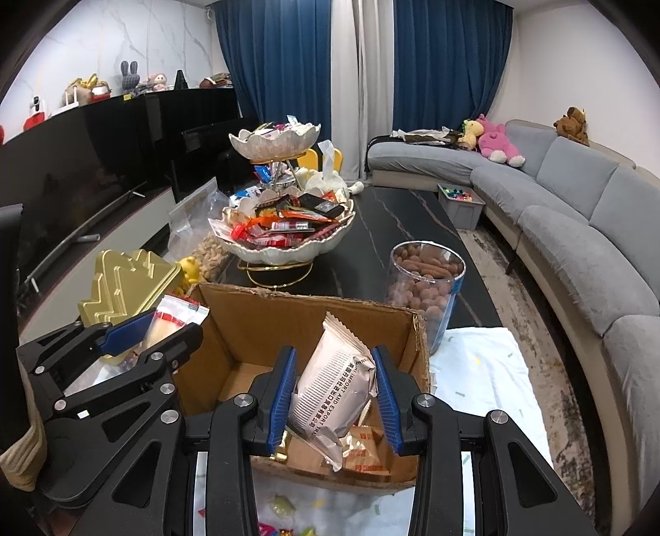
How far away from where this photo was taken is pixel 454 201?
138.9 cm

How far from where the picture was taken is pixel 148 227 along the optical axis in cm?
118.7

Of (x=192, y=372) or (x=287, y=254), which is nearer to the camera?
(x=192, y=372)

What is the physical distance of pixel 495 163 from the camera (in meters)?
1.544

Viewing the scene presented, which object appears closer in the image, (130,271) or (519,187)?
(130,271)

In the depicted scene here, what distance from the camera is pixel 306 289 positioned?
47.4 centimetres

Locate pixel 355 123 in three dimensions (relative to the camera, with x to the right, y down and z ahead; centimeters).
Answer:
(20.3, -149.4, 202.0)

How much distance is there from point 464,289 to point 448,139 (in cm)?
182.3

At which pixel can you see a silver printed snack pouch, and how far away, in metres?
[334, 392], 0.100 metres

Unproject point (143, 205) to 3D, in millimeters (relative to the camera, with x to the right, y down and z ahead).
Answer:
(-1107, -456, 1125)

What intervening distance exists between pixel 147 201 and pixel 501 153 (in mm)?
2537

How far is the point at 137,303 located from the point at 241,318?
18.0 cm

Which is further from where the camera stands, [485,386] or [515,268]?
[515,268]

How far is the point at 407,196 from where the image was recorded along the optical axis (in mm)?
854

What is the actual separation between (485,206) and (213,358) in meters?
1.627

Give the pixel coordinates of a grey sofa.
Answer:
[577,215]

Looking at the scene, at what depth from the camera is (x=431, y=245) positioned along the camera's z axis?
33.5 cm

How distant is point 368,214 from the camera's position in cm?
73.0

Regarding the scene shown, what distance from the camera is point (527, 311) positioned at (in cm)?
91.4
